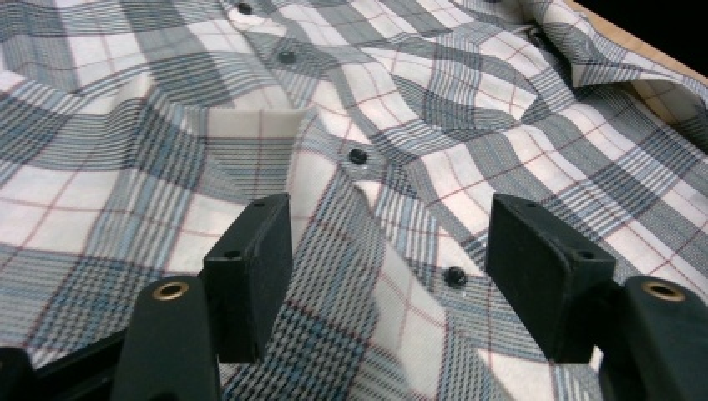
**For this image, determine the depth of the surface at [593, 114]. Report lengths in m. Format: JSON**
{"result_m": 0.28}

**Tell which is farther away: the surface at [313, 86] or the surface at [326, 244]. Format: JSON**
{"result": "surface at [313, 86]"}

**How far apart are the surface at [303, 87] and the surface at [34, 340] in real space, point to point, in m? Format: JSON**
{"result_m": 0.18}

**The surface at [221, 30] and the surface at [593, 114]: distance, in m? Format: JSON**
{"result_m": 0.29}

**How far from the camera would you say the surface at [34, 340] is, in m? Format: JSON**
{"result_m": 0.13}

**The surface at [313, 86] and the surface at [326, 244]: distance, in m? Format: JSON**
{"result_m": 0.13}

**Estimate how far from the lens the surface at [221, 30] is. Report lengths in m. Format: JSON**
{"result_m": 0.26}

